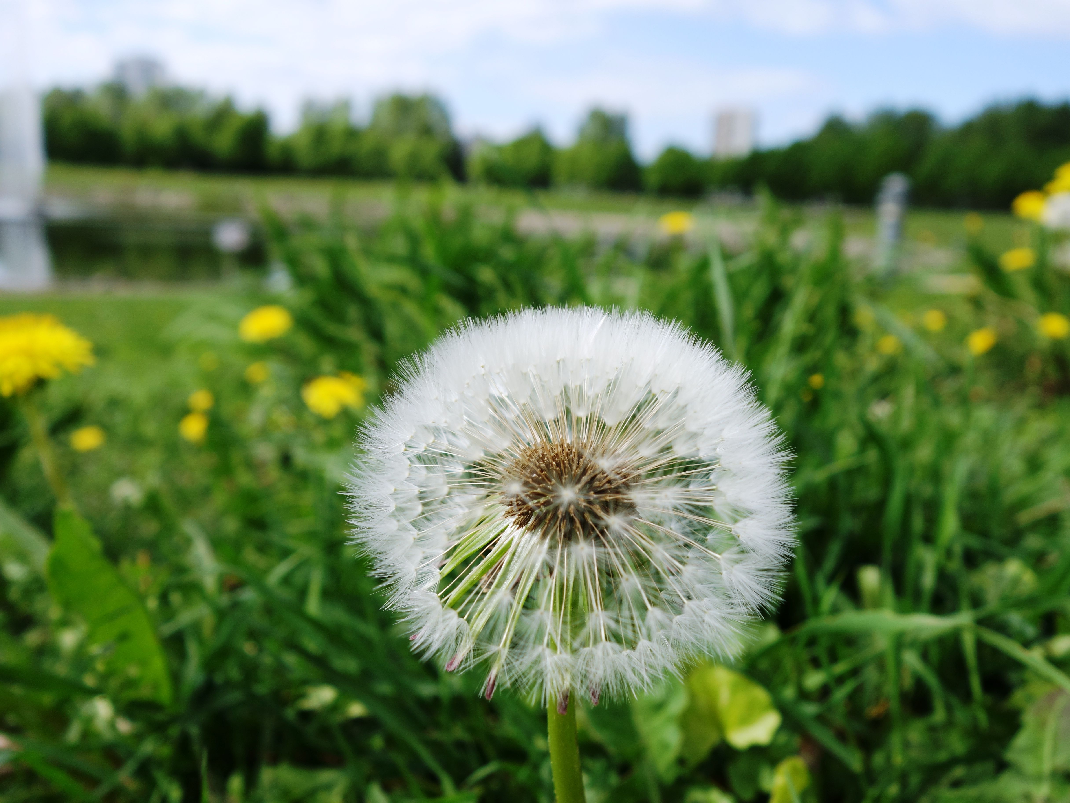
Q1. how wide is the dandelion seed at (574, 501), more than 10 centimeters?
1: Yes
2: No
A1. 2

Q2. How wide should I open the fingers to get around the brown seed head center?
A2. 1.3 centimeters

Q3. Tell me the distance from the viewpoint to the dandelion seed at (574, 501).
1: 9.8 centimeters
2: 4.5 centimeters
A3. 1

